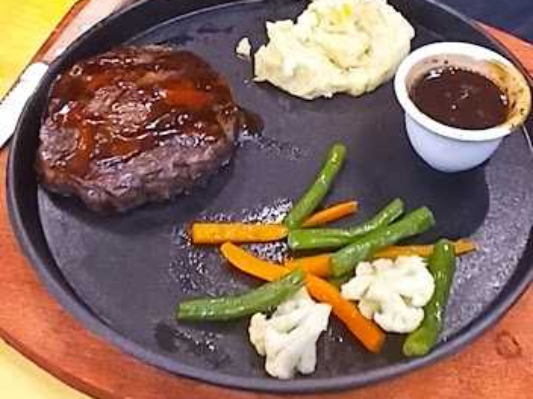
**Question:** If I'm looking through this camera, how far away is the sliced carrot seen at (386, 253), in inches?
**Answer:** 27.0in.

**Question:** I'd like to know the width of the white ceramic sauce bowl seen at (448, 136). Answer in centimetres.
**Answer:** 6.0cm.

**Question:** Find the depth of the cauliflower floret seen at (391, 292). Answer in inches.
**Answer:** 25.8in.

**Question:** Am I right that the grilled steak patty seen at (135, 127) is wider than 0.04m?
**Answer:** Yes.

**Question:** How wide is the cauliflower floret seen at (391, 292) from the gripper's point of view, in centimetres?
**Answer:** 3.6cm.

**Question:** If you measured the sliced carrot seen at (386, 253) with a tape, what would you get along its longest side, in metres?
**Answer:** 0.081m.

